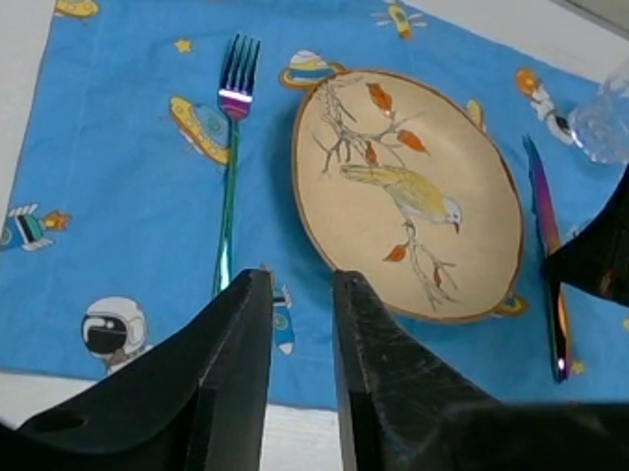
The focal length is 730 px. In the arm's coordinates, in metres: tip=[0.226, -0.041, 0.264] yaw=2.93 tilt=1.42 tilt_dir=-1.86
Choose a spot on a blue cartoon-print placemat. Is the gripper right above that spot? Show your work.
Blue cartoon-print placemat: pixel (108, 240)
Spot straight below the gripper: (66, 468)
Gap right in the image ≈ 0.002 m
Gap up in the image ≈ 0.122 m
Image right, in the arm's axes = (cos(yaw), sin(yaw)) = (cos(2.93), sin(2.93)) = (-0.978, 0.210)
Image up, in the arm's axes = (-sin(yaw), cos(yaw)) = (-0.210, -0.978)
Move = gap right * image right + gap up * image up = 0.002 * (-0.978, 0.210) + 0.122 * (-0.210, -0.978) = (-0.028, -0.119) m
Target = tip + move = (0.226, -0.041) + (-0.028, -0.119) = (0.198, -0.160) m
Distance to move = sqrt((-0.028)^2 + (-0.119)^2) = 0.122 m
Lined up (within 0.02 m)? 0.122 >= 0.02, so no
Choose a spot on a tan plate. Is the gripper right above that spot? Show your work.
Tan plate: pixel (405, 191)
Spot straight below the gripper: (66, 468)
Gap right in the image ≈ 0.204 m
Gap up in the image ≈ 0.206 m
Image right, in the arm's axes = (cos(yaw), sin(yaw)) = (cos(2.93), sin(2.93)) = (-0.978, 0.210)
Image up, in the arm's axes = (-sin(yaw), cos(yaw)) = (-0.210, -0.978)
Move = gap right * image right + gap up * image up = 0.204 * (-0.978, 0.210) + 0.206 * (-0.210, -0.978) = (-0.243, -0.159) m
Target = tip + move = (0.226, -0.041) + (-0.243, -0.159) = (-0.017, -0.200) m
Distance to move = sqrt((-0.243)^2 + (-0.159)^2) = 0.290 m
Lined up (within 0.02 m)? 0.290 >= 0.02, so no
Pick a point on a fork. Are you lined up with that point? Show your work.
Fork: pixel (236, 89)
Spot straight below the gripper: (66, 468)
Gap right in the image ≈ 0.070 m
Gap up in the image ≈ 0.249 m
Image right, in the arm's axes = (cos(yaw), sin(yaw)) = (cos(2.93), sin(2.93)) = (-0.978, 0.210)
Image up, in the arm's axes = (-sin(yaw), cos(yaw)) = (-0.210, -0.978)
Move = gap right * image right + gap up * image up = 0.070 * (-0.978, 0.210) + 0.249 * (-0.210, -0.978) = (-0.121, -0.229) m
Target = tip + move = (0.226, -0.041) + (-0.121, -0.229) = (0.105, -0.270) m
Distance to move = sqrt((-0.121)^2 + (-0.229)^2) = 0.259 m
Lined up (within 0.02 m)? 0.259 >= 0.02, so no
